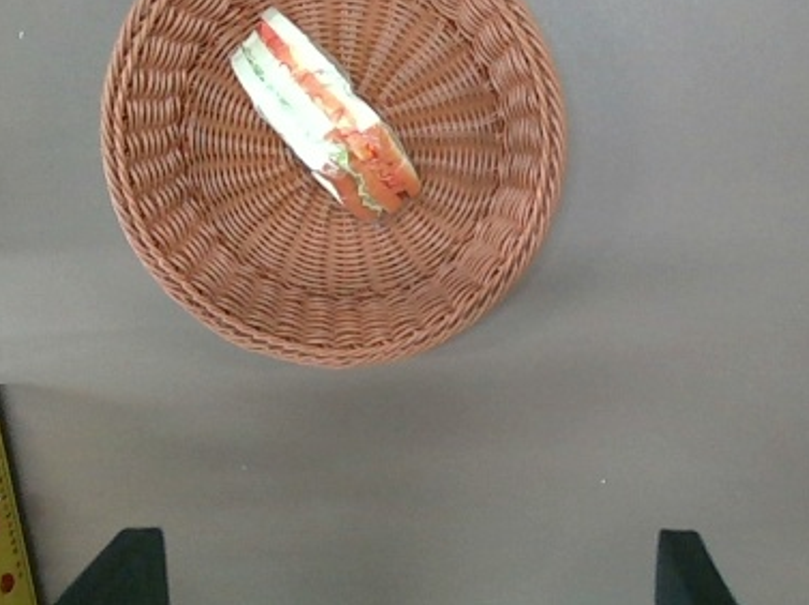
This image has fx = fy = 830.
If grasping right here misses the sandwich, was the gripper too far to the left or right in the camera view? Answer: right
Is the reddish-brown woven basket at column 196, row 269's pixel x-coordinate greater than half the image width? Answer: no
